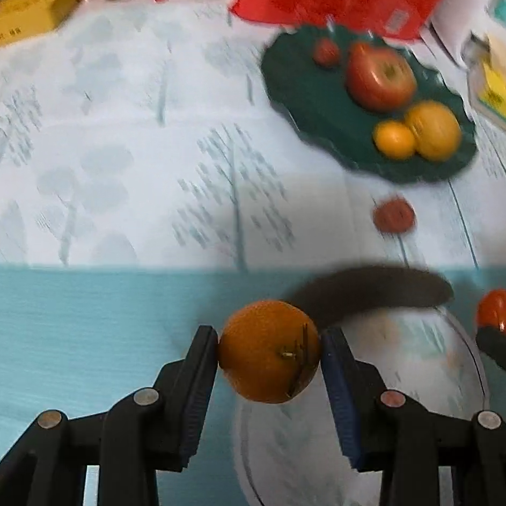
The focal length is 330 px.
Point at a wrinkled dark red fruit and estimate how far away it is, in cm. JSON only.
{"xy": [393, 217], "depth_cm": 22.7}
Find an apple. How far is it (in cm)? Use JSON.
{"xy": [380, 81], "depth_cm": 25.0}
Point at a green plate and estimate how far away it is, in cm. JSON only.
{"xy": [306, 93], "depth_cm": 29.1}
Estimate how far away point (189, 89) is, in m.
0.28
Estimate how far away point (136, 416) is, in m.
0.07
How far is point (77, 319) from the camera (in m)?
0.19
